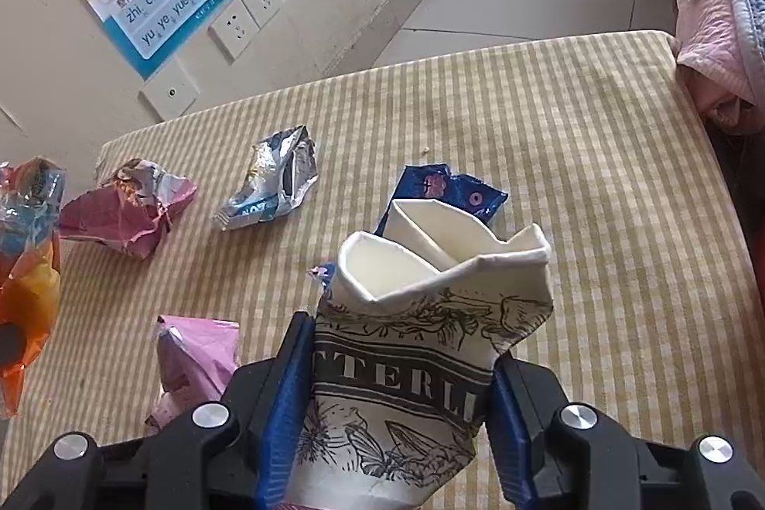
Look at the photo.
[request] the checked table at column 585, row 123 or the smaller pink wrapper at column 198, row 355 nearer to camera
Answer in a sentence.
[reply] The checked table and the smaller pink wrapper at column 198, row 355 differ in depth, and the closer of them is the smaller pink wrapper.
[request] The silver wrapper at column 271, row 177 — how wide is it in reality? Use mm. Answer in a sentence.
[reply] Measured across, the silver wrapper at column 271, row 177 comes to 43 millimeters.
[request] Camera distance of the crushed paper cup? Use mm. Answer in a sentence.
[reply] The camera sees the crushed paper cup at a depth of 96 millimeters.
